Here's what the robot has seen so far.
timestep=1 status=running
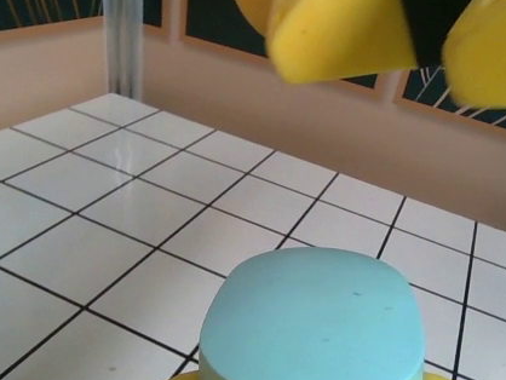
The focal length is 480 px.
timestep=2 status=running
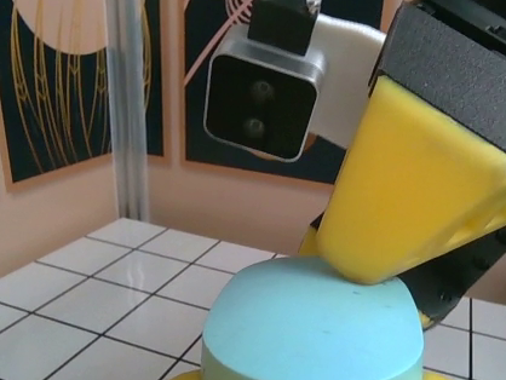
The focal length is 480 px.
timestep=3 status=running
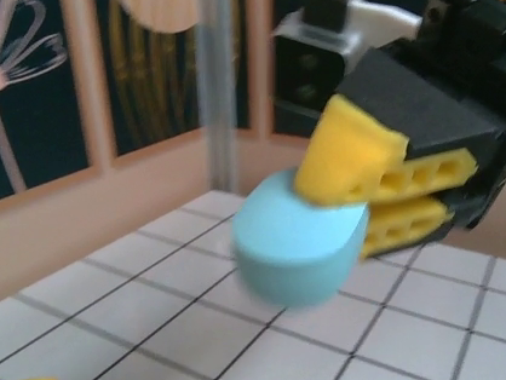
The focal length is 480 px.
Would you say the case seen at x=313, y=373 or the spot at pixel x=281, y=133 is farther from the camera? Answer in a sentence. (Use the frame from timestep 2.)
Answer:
I'd go with the spot at pixel x=281, y=133.
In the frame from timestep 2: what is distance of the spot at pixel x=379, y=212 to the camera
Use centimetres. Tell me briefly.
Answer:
Roughly 9.4 cm.
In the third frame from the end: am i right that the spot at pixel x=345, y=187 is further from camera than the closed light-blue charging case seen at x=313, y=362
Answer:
Yes
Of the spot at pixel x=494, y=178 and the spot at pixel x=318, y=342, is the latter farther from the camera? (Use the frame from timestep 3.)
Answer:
Yes
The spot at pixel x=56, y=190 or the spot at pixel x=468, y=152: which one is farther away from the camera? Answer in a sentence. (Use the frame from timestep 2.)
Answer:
The more distant is the spot at pixel x=56, y=190.
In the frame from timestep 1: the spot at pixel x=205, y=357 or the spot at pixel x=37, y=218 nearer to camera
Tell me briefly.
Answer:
The spot at pixel x=205, y=357, I think.
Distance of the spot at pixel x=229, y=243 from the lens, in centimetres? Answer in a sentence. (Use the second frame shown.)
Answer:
It's roughly 79.3 cm from the lens.
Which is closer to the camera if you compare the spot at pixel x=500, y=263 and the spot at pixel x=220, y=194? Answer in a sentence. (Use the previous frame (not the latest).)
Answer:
The spot at pixel x=500, y=263 is closer to the camera.
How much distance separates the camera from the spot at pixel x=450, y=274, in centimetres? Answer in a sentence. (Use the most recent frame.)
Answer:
The depth is 60.7 cm.
